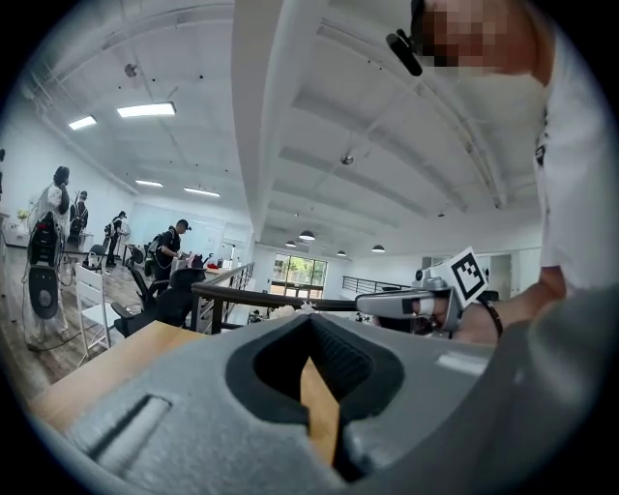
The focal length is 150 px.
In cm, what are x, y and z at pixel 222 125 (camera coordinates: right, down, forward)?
(-182.2, -252.8, 229.3)

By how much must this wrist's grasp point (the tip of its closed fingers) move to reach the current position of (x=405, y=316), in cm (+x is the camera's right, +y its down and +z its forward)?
(11.9, 4.2, 5.0)

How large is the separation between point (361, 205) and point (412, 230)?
113.78 inches

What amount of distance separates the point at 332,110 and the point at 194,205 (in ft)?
18.50

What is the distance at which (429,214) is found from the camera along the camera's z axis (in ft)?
15.55

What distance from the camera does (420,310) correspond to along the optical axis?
0.15 meters

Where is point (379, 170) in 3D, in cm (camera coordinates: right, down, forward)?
(180.4, -189.0, 328.0)

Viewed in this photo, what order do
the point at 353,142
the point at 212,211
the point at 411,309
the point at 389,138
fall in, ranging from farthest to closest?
the point at 212,211
the point at 353,142
the point at 389,138
the point at 411,309

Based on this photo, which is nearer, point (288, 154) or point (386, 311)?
point (386, 311)

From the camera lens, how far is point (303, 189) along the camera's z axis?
4851 millimetres

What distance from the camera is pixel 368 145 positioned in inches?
101.41

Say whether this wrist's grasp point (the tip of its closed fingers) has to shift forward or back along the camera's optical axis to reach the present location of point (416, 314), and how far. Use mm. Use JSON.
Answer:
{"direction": "forward", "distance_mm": 46}

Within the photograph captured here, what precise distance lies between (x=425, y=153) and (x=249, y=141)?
333.8 centimetres

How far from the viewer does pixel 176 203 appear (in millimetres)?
4396

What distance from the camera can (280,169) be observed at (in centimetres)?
385.0

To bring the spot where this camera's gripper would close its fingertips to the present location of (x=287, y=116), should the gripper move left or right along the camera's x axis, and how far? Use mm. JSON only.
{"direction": "left", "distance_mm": 402}

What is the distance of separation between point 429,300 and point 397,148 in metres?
3.45

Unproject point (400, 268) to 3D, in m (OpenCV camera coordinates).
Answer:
(4.381, 1.150, 6.230)

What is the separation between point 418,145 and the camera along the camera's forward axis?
2.15 meters

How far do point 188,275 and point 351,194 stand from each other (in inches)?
190.94

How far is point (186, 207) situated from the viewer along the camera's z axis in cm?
456.5

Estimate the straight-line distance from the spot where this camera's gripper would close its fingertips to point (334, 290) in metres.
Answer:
7.45

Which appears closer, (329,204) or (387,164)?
(387,164)

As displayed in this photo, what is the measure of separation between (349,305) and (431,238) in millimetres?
6438

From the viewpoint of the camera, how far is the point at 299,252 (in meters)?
7.04

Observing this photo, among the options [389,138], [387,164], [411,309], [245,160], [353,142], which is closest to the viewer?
[411,309]

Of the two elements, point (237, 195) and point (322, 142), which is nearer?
point (322, 142)
